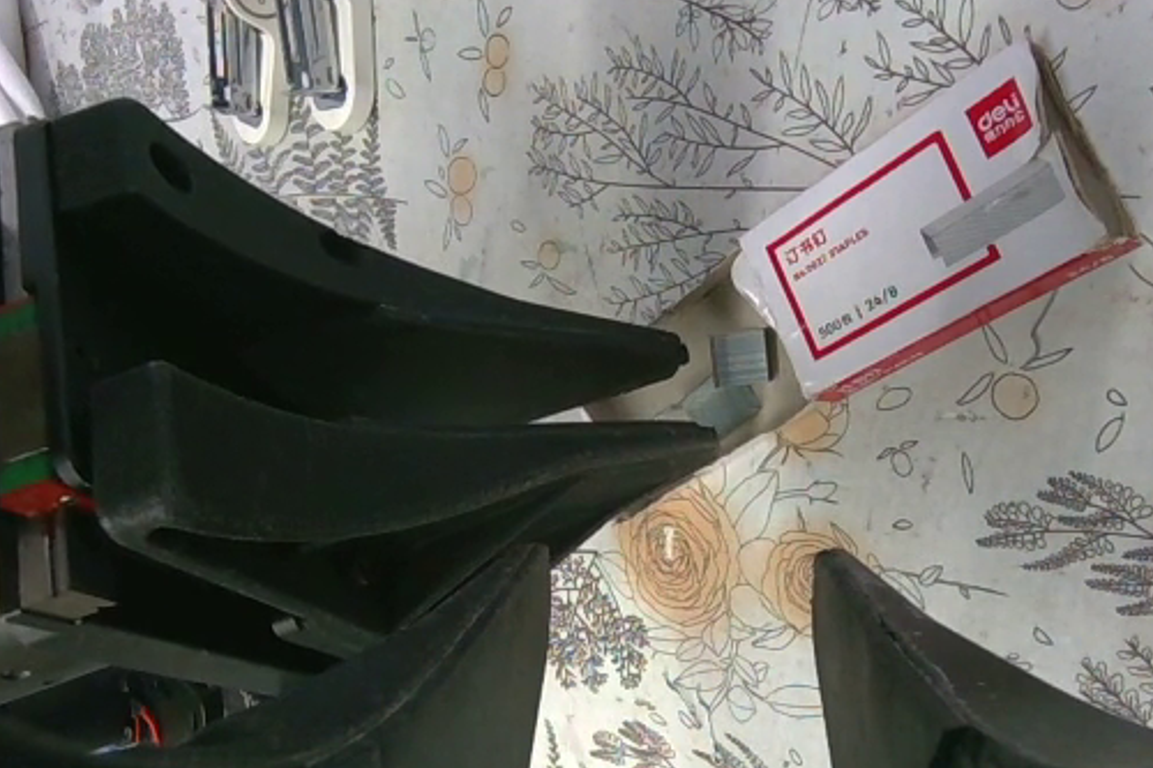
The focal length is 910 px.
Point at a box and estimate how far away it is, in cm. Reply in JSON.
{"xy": [985, 204], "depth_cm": 16.1}
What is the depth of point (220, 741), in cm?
7.0
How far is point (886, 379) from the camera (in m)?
0.192
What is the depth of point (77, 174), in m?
0.126
